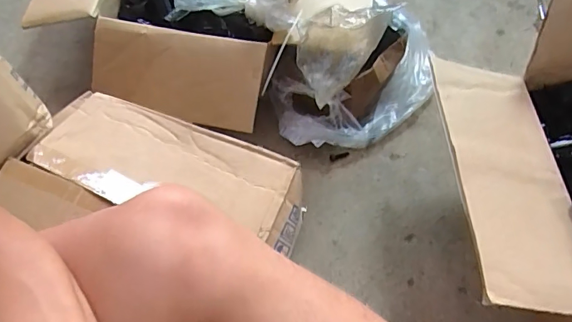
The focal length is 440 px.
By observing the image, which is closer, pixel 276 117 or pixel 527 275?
pixel 527 275

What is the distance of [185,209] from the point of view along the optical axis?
1.224 feet

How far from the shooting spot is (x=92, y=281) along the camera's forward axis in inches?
13.80

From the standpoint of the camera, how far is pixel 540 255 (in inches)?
18.48

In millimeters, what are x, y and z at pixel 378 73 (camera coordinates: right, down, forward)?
(139, -135, 683)

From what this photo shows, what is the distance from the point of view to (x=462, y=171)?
19.44 inches

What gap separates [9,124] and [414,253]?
1.755ft

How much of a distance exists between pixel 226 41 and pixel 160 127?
16.5 cm

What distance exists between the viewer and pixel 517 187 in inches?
19.78

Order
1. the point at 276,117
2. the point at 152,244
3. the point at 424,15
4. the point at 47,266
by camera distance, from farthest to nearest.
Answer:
the point at 424,15, the point at 276,117, the point at 152,244, the point at 47,266

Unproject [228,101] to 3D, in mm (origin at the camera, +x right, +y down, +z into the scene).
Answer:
(-87, -89, 650)

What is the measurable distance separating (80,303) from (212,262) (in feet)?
0.34

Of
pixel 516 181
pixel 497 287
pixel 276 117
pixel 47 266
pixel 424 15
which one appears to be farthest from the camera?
pixel 424 15

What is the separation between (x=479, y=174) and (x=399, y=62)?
0.27 meters

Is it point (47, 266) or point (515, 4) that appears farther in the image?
point (515, 4)

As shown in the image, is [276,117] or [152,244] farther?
[276,117]

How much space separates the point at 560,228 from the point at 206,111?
45.8 centimetres

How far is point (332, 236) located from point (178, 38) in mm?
360

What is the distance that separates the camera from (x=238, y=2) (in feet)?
2.13

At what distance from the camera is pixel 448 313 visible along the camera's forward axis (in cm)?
58.2

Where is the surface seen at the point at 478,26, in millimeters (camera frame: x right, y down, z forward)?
(357, -253, 845)

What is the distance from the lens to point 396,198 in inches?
25.95

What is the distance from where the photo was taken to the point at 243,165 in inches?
21.15
